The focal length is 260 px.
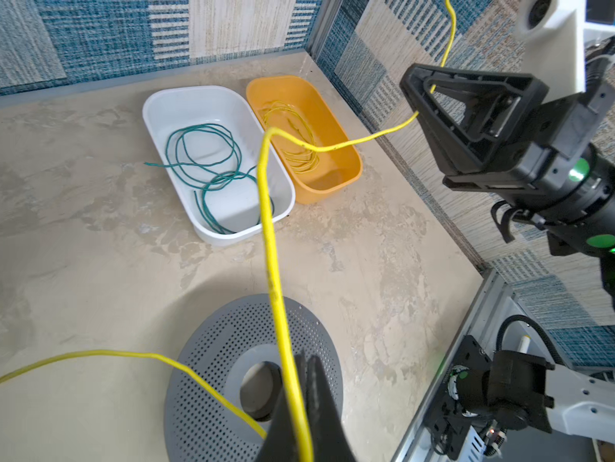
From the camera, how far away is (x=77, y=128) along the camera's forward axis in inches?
15.12

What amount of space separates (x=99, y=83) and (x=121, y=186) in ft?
0.66

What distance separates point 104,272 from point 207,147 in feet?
0.78

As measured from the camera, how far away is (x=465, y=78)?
179 mm

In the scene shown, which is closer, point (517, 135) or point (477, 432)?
point (517, 135)

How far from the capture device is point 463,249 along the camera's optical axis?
2.136ft

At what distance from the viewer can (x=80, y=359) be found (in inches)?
11.67

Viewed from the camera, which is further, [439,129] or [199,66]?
[199,66]

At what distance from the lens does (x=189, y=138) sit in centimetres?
44.4

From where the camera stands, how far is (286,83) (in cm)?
52.2

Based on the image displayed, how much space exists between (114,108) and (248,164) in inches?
8.85

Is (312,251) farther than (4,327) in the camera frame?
Yes

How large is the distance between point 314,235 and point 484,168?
32.7 cm

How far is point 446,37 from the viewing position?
50.6cm

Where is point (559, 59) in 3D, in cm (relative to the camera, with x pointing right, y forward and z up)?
(17.4, 17.4, 11.1)

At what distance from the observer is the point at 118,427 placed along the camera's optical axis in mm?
289

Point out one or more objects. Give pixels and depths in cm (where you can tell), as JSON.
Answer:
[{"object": "thin bright yellow cable", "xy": [269, 248]}, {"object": "orange-yellow plastic tub", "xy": [329, 115], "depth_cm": 52.6}, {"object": "thin dark green cable", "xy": [226, 177]}]

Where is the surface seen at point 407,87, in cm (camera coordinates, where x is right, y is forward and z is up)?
(7.1, 18.2, 9.6)
